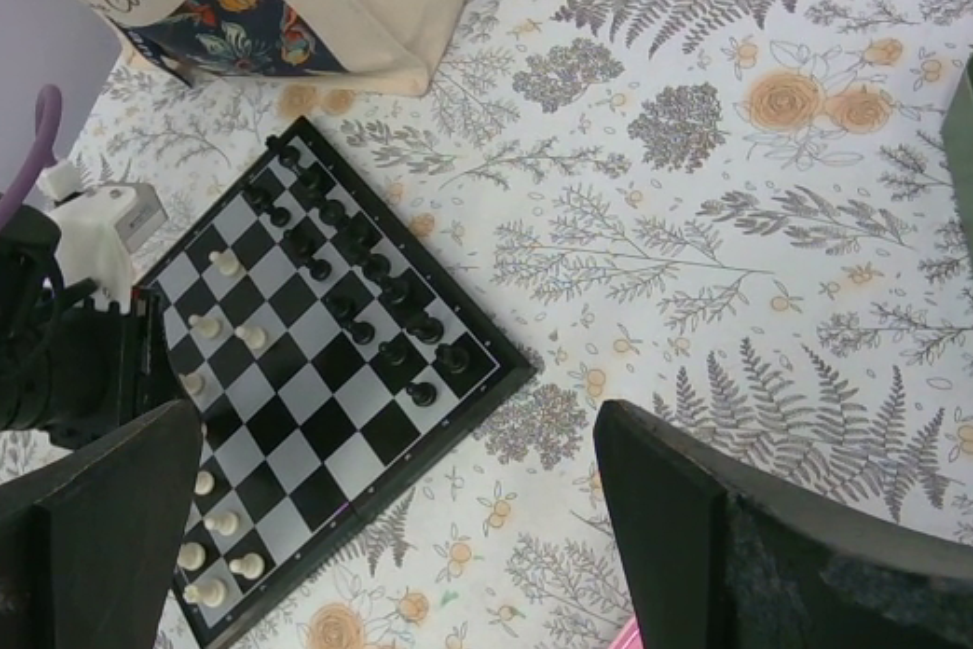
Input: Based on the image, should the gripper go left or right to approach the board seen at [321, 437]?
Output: left
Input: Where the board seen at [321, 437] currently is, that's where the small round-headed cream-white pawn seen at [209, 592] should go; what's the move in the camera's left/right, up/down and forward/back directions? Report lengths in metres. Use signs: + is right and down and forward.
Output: [0.074, -0.102, 0.001]
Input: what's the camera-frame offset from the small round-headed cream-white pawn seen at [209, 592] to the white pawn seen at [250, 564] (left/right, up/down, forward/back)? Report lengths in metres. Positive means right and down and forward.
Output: [0.029, -0.021, -0.008]
